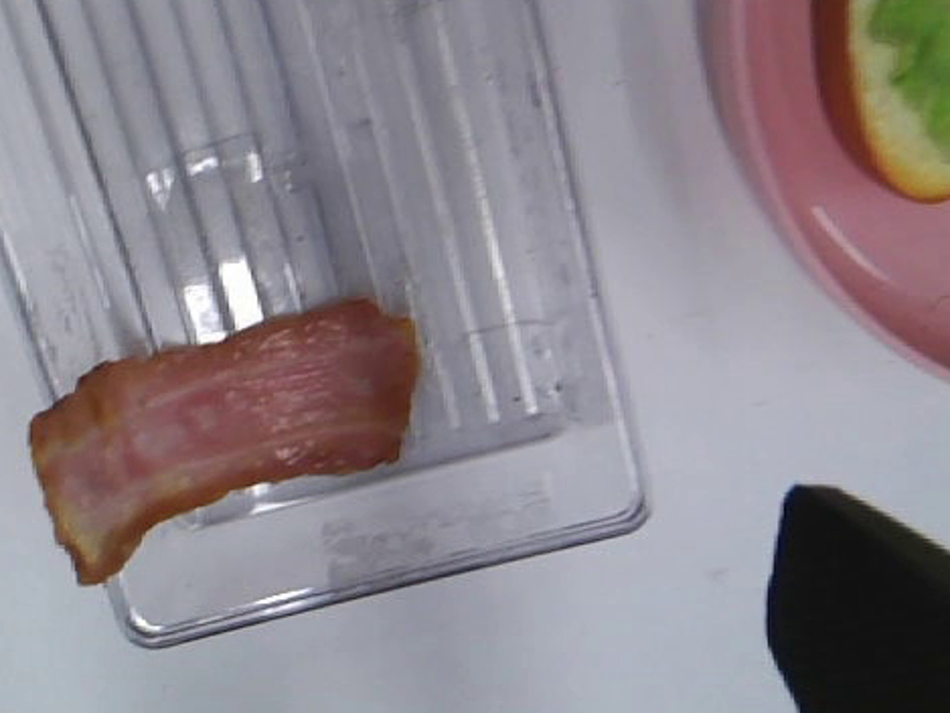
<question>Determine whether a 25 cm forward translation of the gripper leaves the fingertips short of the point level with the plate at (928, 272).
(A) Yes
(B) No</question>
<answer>(B) No</answer>
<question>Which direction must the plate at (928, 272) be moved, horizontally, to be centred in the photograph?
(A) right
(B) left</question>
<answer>(B) left</answer>
